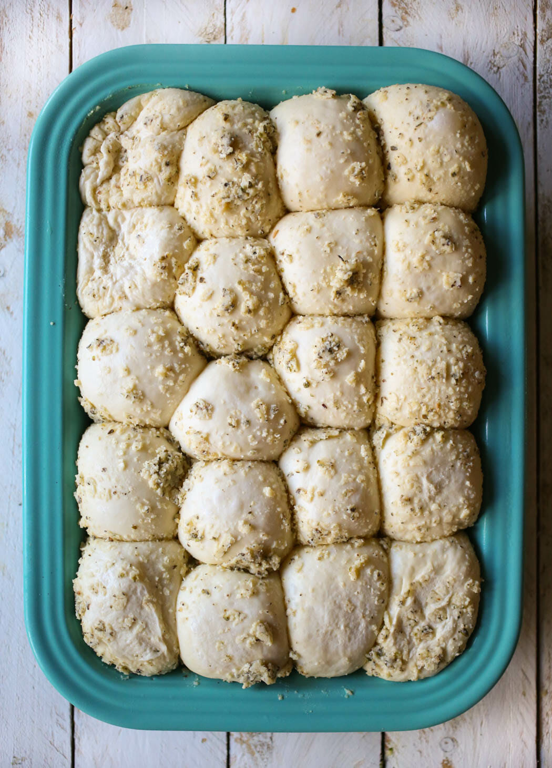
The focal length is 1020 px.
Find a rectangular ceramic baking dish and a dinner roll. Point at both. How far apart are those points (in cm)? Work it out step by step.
Rectangular ceramic baking dish: at (69, 418), depth ≈ 54.2 cm
Dinner roll: at (426, 608), depth ≈ 53.0 cm
Offset across the image ≈ 21.2 cm
Depth offset = 54.2 - 53.0 = 1.2 cm
Distance = sqrt(offset across the image^2 + depth offset^2) = sqrt(21.2^2 + 1.2^2) = 21.2 cm
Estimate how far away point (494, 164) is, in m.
0.547
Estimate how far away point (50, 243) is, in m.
0.537
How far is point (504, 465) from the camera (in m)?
0.539
